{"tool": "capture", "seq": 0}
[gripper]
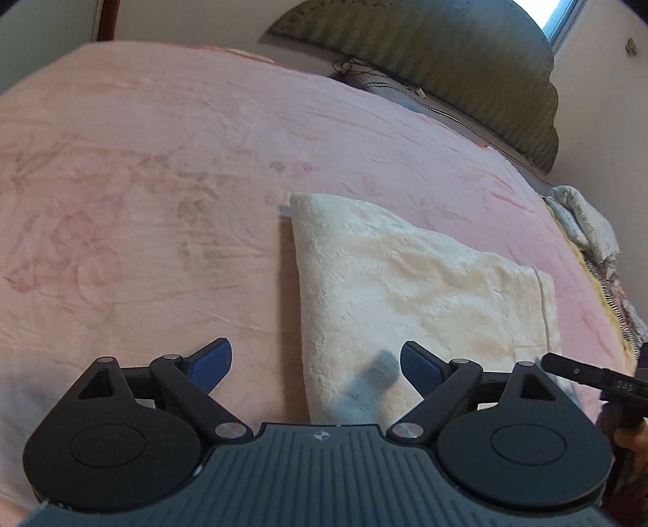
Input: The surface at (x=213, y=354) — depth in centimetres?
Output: Depth: 11.4 cm.
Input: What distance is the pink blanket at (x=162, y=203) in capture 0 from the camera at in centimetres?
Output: The depth is 18.3 cm.
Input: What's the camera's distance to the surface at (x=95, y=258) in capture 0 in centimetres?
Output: About 13.9 cm from the camera.
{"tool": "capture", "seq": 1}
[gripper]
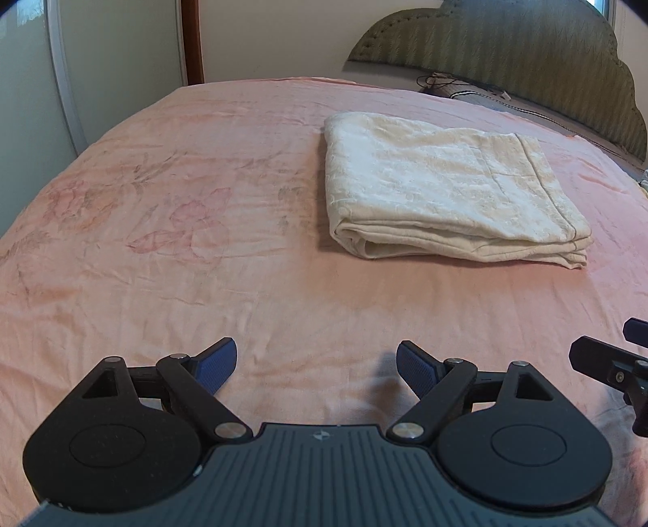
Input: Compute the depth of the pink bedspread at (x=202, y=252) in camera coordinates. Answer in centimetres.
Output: 20.7 cm, roughly.
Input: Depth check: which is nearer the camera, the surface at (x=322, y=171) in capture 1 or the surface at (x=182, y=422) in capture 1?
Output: The nearer one is the surface at (x=182, y=422) in capture 1.
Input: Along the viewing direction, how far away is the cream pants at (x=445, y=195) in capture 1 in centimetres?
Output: Looks like 22.6 cm.
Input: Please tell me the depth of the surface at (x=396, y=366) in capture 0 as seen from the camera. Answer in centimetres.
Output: Maybe 15.9 cm.
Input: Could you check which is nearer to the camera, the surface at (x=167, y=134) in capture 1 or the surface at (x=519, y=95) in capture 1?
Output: The surface at (x=167, y=134) in capture 1, it seems.
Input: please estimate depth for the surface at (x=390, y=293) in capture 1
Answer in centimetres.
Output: The depth is 19.3 cm.
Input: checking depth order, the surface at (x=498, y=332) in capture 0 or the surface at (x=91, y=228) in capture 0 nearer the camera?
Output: The surface at (x=91, y=228) in capture 0, by the look of it.
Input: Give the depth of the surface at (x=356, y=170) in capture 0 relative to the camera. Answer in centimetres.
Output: Estimated at 33.0 cm.
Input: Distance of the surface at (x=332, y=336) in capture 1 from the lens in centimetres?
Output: The depth is 17.0 cm.
